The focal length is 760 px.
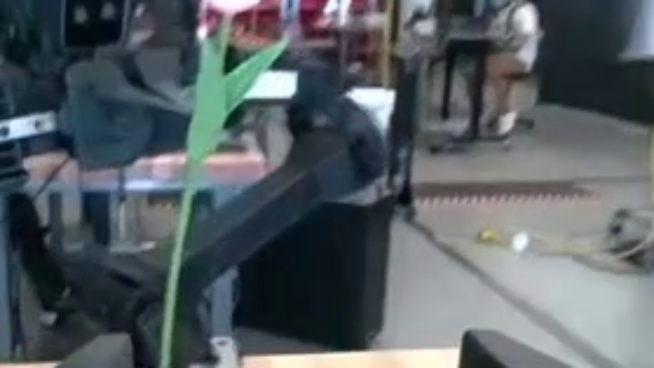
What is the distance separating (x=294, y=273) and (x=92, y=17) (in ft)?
7.640

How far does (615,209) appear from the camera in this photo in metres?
4.703

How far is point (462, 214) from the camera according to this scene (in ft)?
14.901

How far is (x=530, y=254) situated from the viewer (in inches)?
156.69

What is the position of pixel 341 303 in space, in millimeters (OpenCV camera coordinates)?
(41, 421, 2678)

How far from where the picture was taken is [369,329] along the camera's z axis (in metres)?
2.722

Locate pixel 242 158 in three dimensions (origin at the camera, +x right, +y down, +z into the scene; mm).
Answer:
(-218, -64, 1911)

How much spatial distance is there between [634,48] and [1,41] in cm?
534.1

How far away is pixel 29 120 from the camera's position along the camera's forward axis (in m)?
0.398

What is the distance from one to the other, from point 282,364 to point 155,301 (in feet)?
0.849

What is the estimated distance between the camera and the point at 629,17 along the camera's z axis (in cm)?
525.0

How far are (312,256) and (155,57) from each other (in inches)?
89.55

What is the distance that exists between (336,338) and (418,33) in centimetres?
290.5

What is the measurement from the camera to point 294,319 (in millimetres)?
2736

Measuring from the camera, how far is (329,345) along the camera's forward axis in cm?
271.7

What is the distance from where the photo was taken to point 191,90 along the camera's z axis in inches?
16.47

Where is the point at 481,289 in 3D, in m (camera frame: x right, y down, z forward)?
(0.652, 0.460, 3.385)

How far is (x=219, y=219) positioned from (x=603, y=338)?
2698 millimetres
